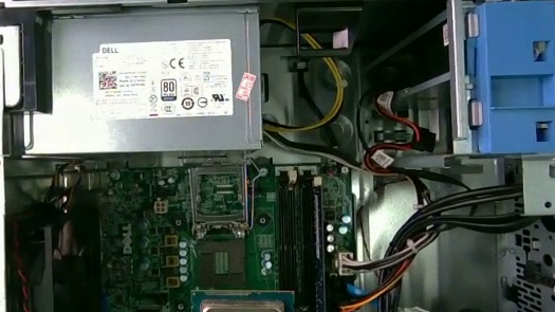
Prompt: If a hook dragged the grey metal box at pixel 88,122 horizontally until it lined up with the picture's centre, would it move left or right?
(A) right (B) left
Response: A

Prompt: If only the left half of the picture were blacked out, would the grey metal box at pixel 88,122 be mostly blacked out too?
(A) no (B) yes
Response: B

